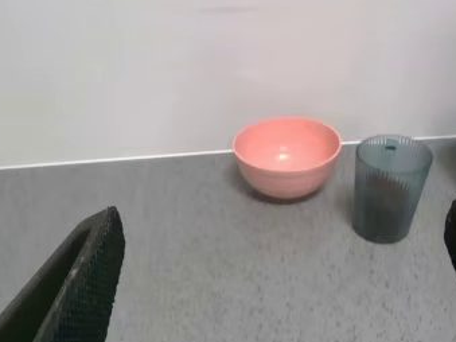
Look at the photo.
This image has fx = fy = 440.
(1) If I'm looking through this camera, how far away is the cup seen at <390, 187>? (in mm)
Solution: 478 mm.
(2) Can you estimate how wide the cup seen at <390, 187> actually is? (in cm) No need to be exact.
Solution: 7 cm.
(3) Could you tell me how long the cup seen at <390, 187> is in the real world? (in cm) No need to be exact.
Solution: 13 cm.
